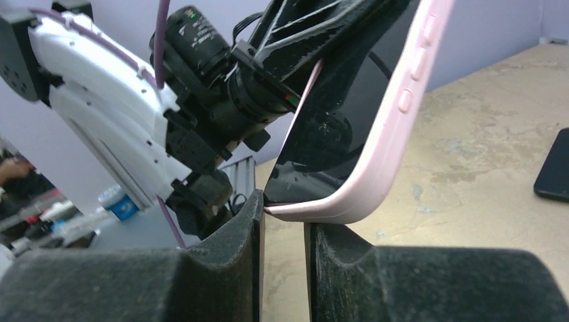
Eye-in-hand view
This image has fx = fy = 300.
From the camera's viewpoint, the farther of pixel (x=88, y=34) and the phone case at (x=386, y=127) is pixel (x=88, y=34).
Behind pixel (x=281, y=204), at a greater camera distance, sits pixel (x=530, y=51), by 50.9cm.
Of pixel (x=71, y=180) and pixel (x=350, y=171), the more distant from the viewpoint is pixel (x=71, y=180).
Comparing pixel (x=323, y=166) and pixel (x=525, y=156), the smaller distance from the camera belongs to pixel (x=323, y=166).
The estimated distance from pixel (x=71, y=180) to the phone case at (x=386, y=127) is 105.6cm.
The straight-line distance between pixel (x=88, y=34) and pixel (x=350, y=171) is 36.2cm.
